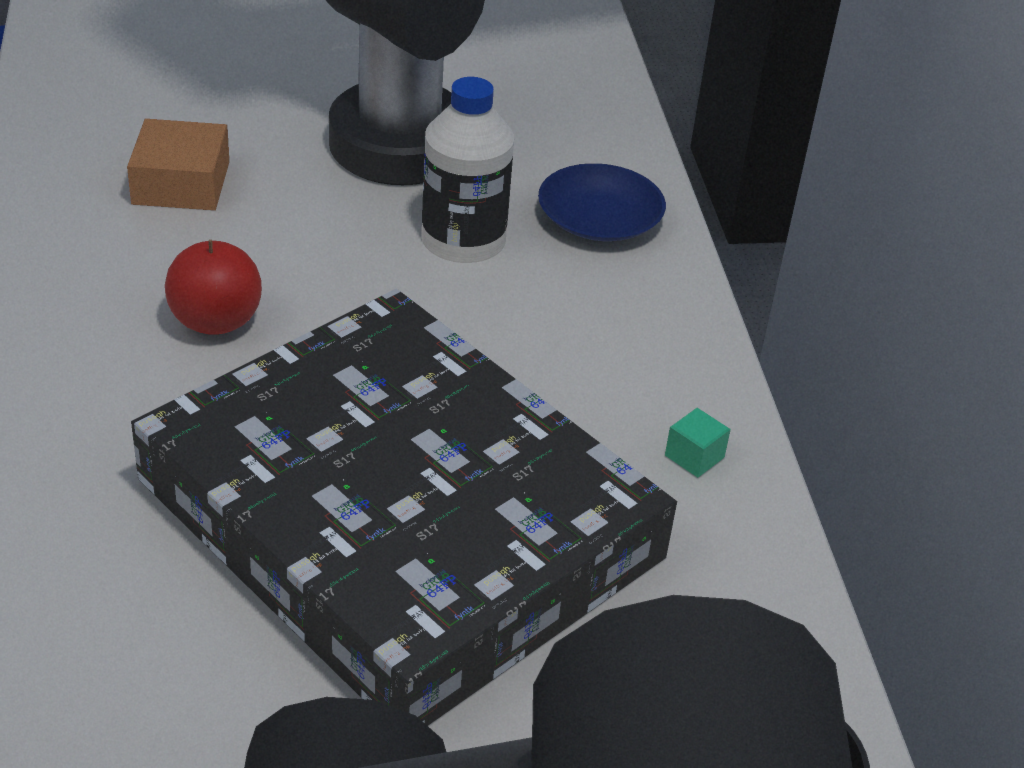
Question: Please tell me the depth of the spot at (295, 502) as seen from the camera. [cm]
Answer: 93.2

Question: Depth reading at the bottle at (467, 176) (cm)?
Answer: 114.9

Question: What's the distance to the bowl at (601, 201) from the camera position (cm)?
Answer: 126.6

